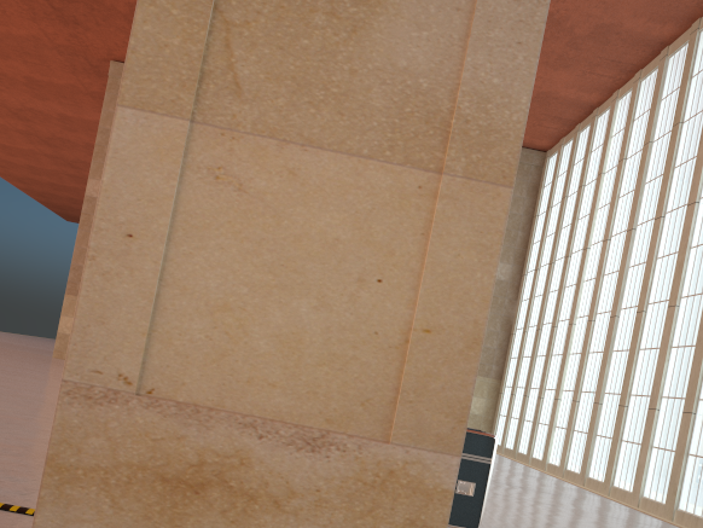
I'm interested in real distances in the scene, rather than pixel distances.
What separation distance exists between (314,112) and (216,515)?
309 centimetres

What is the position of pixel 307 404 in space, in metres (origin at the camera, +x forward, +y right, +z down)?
(7.94, -0.33, 1.05)

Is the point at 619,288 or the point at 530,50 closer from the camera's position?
the point at 530,50

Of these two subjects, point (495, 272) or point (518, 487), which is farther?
point (518, 487)

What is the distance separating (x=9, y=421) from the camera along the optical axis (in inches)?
747

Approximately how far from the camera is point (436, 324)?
8024 mm

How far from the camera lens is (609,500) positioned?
2953cm

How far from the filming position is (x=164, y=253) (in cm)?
801

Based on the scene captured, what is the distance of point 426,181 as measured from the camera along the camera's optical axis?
26.8 feet

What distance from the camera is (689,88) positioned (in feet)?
130

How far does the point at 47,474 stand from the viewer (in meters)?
7.76

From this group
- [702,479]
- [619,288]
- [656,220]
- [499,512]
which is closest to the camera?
[499,512]

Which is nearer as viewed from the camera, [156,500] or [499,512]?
[156,500]

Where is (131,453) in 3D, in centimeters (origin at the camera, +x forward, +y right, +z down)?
(781, -163, 140)

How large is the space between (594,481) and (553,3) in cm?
1812

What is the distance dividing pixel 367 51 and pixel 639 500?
29542mm

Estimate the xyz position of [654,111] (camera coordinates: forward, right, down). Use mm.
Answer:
(43059, 11984, -5984)

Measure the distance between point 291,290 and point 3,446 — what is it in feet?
28.6

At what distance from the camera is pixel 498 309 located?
62.5 metres

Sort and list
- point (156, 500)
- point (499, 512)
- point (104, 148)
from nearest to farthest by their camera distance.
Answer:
point (156, 500)
point (499, 512)
point (104, 148)

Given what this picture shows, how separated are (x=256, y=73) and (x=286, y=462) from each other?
2.91 meters

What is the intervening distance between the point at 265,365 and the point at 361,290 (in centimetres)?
92

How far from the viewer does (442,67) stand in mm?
8255
